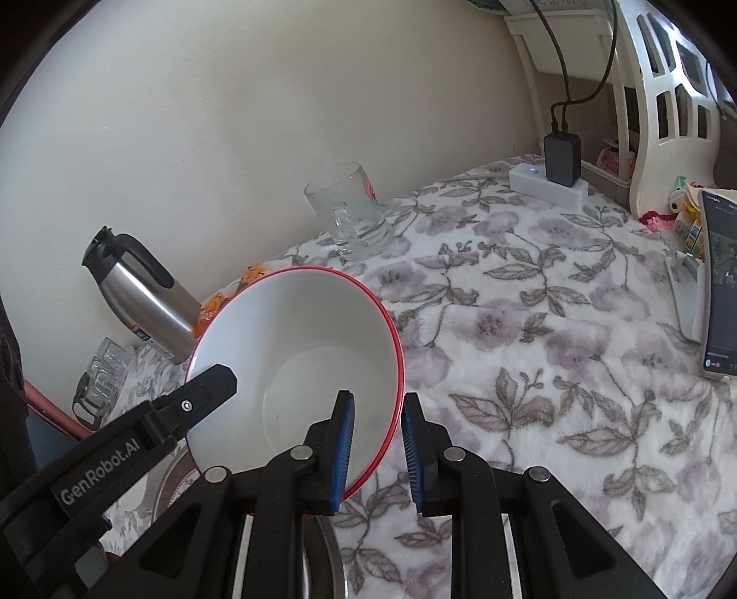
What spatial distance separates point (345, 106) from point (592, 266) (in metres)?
0.419

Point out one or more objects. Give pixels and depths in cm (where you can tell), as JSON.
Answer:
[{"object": "propped phone", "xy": [721, 286]}, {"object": "power strip", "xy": [547, 186], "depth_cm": 28.9}, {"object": "white shelf", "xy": [653, 115]}]

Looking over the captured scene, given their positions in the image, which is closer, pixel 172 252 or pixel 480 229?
pixel 480 229

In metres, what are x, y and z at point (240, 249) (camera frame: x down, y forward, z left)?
(-0.149, 0.500, 0.261)

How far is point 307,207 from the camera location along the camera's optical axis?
472 millimetres

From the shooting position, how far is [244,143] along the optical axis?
0.363 meters

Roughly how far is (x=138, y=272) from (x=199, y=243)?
15.9cm

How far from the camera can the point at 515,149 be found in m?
0.426

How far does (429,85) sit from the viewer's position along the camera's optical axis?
33.9 centimetres

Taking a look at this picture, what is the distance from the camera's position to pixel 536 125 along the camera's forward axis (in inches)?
15.28

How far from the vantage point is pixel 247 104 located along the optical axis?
316 millimetres

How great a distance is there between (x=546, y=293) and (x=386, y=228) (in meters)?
0.221

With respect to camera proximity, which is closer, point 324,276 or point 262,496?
point 262,496

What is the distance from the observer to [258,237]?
493 mm

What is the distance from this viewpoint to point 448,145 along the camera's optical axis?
0.423 m

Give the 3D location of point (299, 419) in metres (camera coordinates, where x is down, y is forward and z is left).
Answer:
(0.055, 0.157, 0.043)

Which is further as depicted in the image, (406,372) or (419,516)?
(406,372)

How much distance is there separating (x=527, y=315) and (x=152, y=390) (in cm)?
61.8
